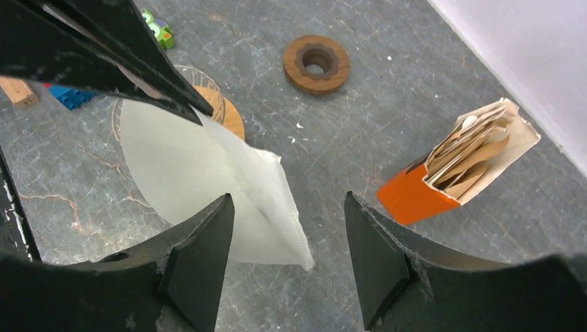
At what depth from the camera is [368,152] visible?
0.430 m

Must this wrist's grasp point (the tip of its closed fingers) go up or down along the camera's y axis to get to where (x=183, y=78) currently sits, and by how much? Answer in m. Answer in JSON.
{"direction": "up", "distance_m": 0.055}

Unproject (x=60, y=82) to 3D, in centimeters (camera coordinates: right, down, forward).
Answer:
(-6.9, -2.5, 8.8)

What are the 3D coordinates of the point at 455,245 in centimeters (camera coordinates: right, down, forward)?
(21.9, 10.6, 39.8)

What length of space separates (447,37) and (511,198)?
294mm

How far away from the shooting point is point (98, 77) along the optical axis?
0.317 ft

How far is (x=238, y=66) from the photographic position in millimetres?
453

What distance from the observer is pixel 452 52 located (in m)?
0.513

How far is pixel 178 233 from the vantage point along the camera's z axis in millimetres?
95

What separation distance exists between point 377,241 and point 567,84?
55.0 cm

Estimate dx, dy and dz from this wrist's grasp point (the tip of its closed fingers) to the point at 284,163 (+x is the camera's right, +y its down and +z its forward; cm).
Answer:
(-0.9, -2.1, 25.9)

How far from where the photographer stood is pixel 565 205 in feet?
1.440

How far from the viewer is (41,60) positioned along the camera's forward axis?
8.0cm

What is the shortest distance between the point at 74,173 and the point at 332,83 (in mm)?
360

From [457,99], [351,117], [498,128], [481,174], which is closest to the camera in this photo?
[481,174]

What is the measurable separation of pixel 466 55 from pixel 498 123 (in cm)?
25.1

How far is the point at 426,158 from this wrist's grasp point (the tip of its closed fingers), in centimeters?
19.8

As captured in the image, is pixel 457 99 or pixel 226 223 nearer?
pixel 226 223

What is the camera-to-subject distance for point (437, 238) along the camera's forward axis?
39.8 cm

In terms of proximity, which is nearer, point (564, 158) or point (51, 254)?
point (51, 254)

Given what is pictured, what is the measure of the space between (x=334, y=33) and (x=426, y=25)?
17.4 centimetres

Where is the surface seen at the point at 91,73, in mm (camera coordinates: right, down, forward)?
(-64, -30, 94)

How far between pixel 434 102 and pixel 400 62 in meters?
0.086

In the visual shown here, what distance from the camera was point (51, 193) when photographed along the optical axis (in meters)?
0.361

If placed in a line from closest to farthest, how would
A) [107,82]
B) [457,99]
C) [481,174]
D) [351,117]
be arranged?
[107,82]
[481,174]
[351,117]
[457,99]

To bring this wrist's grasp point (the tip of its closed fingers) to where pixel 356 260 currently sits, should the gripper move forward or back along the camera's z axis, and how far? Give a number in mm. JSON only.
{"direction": "back", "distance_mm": 26}

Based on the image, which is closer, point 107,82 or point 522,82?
point 107,82
